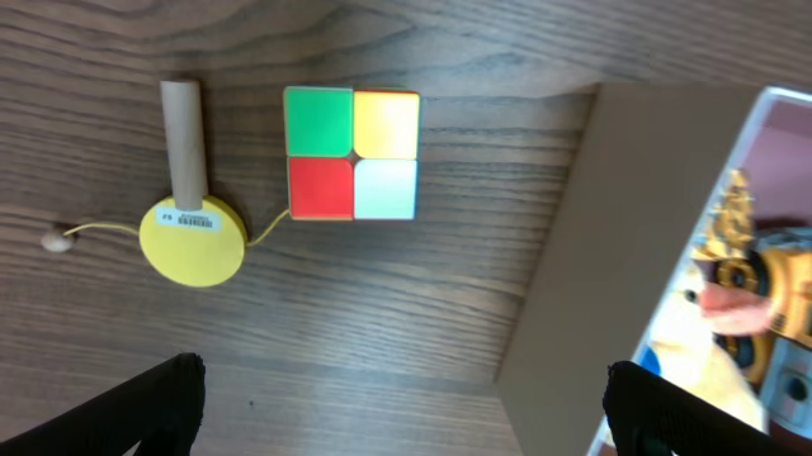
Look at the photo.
Query: Guess how far the colour cube is from the lens. Give it in centimeters. Just the number.
Result: 15
Query: Does the colour cube lie on the left-hand or right-hand side of the gripper?
Result: left
Query: In the wrist image, what vertical offset does the colour cube have from the end effector's pointing axis, in centimeters? Just the number. Use signs: + is down.
Result: -4
